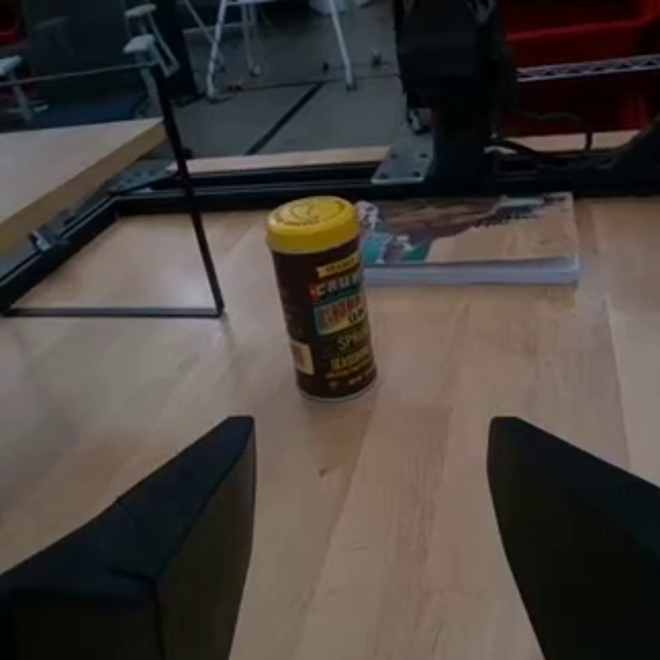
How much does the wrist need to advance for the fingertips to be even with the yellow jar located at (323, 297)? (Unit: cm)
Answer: Something like 24.4 centimetres.
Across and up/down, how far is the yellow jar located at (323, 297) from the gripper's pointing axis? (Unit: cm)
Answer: You'd move 0.5 centimetres to the left and 4.6 centimetres down.
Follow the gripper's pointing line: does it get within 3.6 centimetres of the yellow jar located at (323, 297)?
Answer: No.
